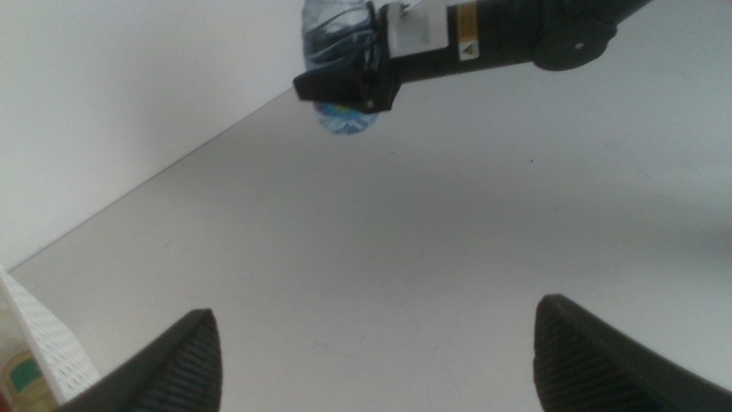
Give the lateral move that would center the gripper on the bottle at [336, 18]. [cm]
Just about 2.7cm left.
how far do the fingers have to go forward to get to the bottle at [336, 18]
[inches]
Around 13.2in forward.
